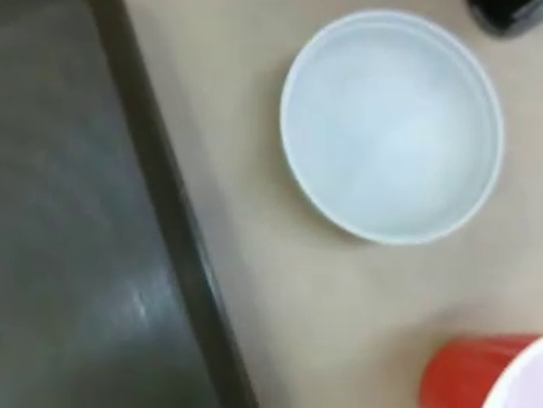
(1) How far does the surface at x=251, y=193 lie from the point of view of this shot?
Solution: 298 millimetres, roughly.
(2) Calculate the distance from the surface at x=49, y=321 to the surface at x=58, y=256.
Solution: Best guess: 35 millimetres.
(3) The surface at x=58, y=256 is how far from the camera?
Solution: The depth is 278 millimetres.
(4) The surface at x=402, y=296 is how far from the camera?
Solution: I'd say 306 millimetres.
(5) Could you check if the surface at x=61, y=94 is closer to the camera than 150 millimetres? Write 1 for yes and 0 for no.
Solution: 0
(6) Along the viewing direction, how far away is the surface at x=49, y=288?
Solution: It's 276 millimetres away.
